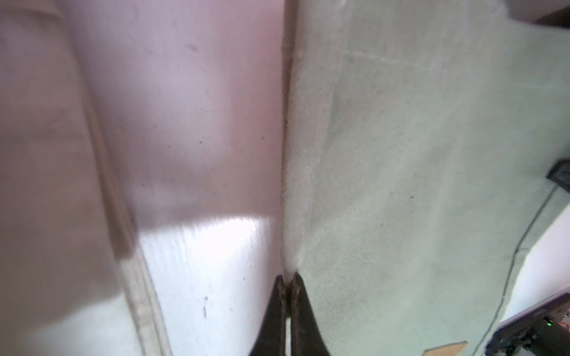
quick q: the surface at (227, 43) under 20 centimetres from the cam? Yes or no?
Yes.
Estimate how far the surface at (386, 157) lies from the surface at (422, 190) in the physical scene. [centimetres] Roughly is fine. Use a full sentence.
distance from the surface at (422, 190) to the surface at (386, 157) is roughly 4 centimetres
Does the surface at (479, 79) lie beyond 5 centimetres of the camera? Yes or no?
Yes.
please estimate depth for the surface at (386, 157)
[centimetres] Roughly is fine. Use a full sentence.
The surface at (386, 157) appears at a camera distance of 9 centimetres.
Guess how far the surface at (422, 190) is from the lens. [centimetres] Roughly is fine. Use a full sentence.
In camera coordinates, the surface at (422, 190) has a depth of 11 centimetres.
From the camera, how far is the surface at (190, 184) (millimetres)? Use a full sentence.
The camera sees the surface at (190, 184) at a depth of 99 millimetres.
